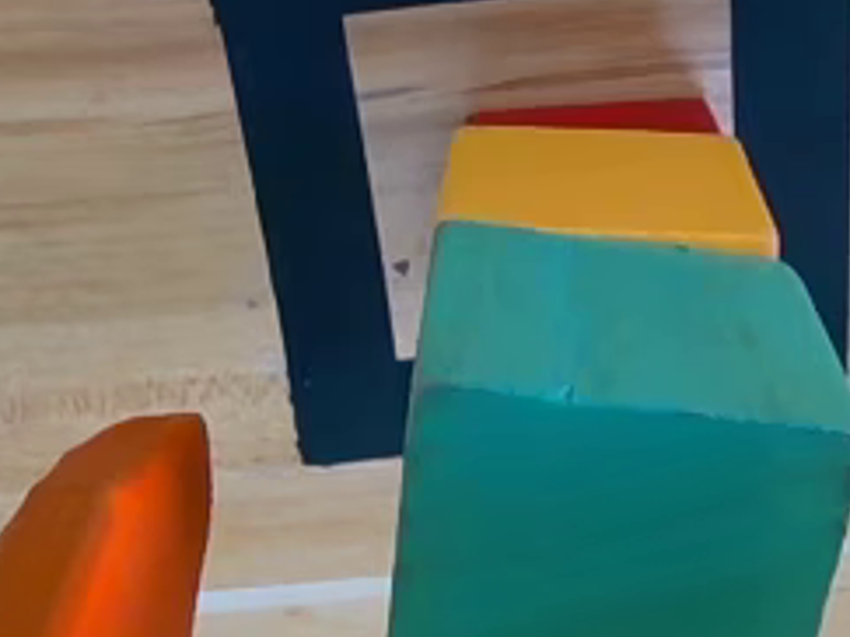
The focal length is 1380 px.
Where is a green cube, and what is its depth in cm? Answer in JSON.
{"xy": [641, 439], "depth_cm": 11.6}
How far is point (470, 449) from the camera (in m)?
0.117
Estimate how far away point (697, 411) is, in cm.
11.5
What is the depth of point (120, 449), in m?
0.125
